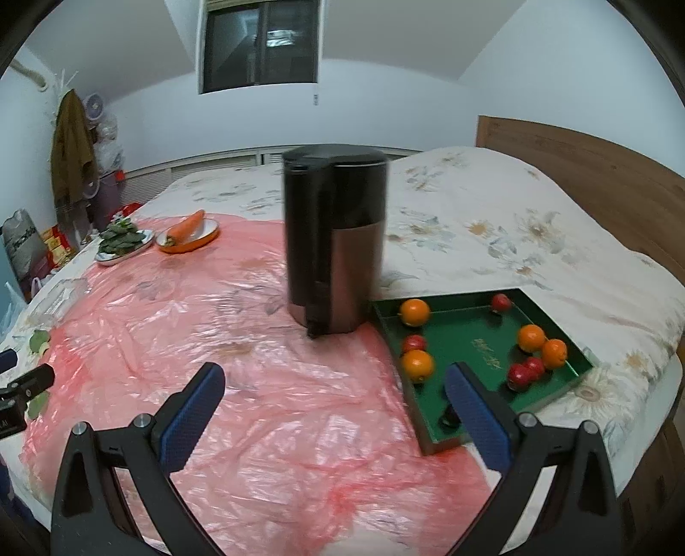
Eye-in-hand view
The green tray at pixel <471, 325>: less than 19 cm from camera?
no
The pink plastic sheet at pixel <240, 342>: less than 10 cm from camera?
no
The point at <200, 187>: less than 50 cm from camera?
no
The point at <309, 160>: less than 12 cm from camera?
no
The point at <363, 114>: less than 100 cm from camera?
no
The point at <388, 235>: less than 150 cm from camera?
yes
